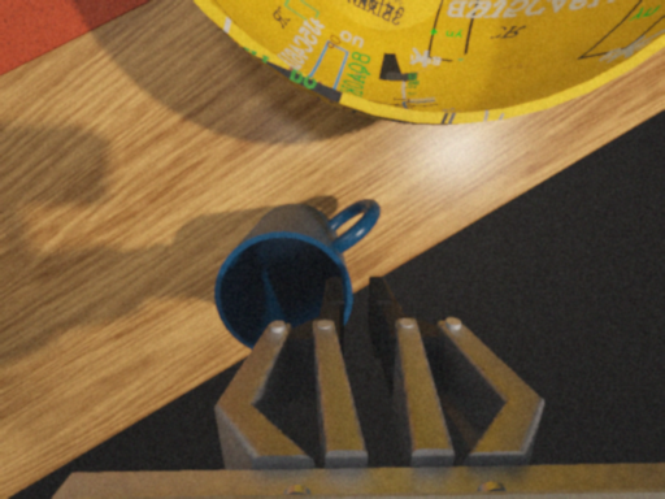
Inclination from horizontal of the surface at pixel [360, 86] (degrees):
60
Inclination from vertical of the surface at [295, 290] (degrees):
2
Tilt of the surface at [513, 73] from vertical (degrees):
25
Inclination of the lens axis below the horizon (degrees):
73
